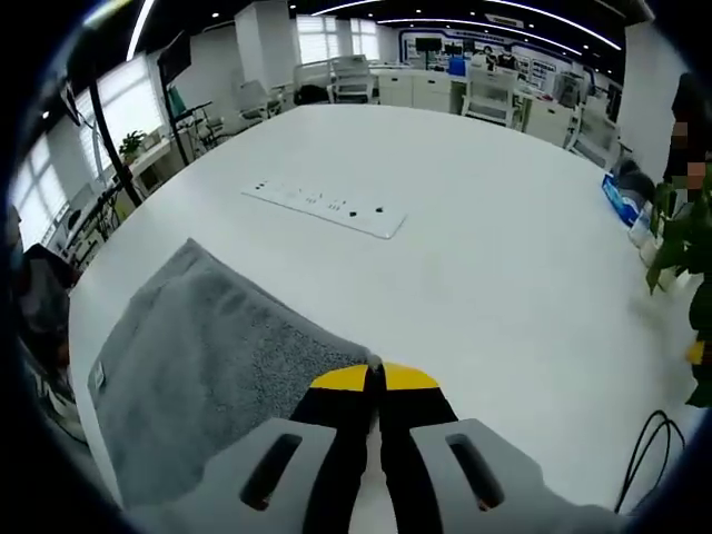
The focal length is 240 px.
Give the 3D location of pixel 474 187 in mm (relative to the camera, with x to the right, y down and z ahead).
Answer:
(171, -117, 333)

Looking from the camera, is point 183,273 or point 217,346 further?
point 183,273

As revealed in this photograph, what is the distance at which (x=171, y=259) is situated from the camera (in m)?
0.28

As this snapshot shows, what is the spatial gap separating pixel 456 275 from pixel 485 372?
103 mm

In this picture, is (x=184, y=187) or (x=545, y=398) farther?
(x=184, y=187)

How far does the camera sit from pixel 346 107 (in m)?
0.76

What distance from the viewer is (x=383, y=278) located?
234 mm

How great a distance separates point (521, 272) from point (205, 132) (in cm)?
277.8

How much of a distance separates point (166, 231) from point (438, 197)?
0.50m

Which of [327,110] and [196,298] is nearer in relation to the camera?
[196,298]

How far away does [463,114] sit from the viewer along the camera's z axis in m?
1.84

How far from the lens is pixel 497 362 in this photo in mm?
167

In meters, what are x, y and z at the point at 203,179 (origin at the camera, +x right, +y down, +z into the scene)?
(-0.412, -0.207, 0.464)

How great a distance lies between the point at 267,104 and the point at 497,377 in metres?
3.68

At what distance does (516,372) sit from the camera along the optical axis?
15.7 cm

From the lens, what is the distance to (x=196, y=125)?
1.45 m

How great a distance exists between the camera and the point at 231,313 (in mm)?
208

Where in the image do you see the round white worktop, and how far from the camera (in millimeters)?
[467,256], 245 millimeters
